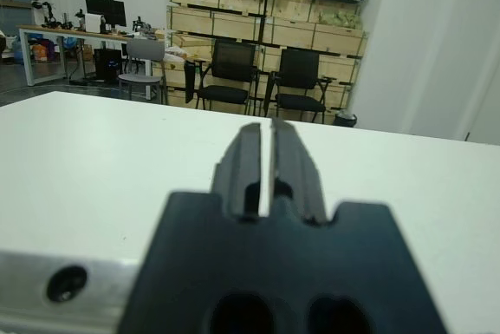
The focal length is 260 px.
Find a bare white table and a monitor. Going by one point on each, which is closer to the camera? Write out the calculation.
Bare white table: pixel (451, 192), depth ≈ 40.3 cm
Monitor: pixel (106, 12), depth ≈ 321.2 cm
Comparison: 40.3 < 321.2
Answer: bare white table
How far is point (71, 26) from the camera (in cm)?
313.4
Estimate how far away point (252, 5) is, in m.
2.70
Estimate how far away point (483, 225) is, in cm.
32.8
